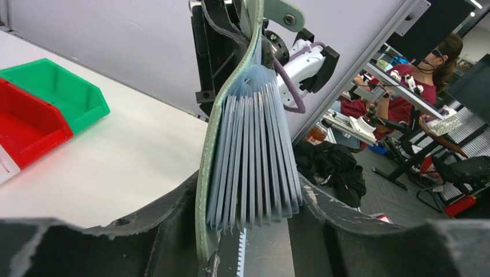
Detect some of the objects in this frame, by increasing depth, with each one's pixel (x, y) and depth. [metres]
- white basket: [8, 168]; 0.425 m
- red plastic bin: [31, 127]; 0.531 m
- green plastic bin: [81, 103]; 0.628 m
- black monitor: [442, 17]; 0.792 m
- black cloth: [334, 163]; 0.923 m
- plastic jar: [318, 133]; 0.980 m
- white basket: [450, 122]; 2.863 m
- black office chair: [469, 175]; 3.291 m

